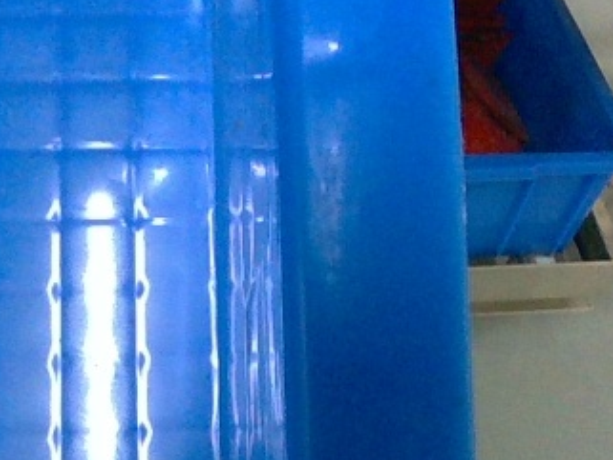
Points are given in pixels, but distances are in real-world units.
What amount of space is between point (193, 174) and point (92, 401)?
0.075 meters

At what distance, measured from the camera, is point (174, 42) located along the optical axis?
24.4 cm

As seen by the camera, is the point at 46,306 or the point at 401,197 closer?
the point at 401,197

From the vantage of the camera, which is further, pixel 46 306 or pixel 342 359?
pixel 46 306

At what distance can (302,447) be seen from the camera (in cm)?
6.5

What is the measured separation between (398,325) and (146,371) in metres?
0.168

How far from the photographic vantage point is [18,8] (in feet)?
0.799

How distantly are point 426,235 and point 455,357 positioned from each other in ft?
0.036

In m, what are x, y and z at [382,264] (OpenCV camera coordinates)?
(0.007, 0.003, 0.067)

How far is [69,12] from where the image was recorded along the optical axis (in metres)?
0.245

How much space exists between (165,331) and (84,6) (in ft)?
0.349

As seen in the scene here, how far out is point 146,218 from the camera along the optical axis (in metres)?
0.230

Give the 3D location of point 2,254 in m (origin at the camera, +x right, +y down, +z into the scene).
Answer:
(-0.089, 0.007, 0.219)

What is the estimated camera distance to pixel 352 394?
0.215 ft

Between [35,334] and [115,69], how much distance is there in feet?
0.283

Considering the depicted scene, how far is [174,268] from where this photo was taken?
228 mm

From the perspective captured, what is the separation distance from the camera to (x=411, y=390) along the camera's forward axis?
0.066 meters

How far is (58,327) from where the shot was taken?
0.714 ft

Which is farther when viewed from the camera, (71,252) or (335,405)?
(71,252)

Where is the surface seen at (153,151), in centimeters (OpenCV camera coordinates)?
(-4.7, -2.4, 23.6)
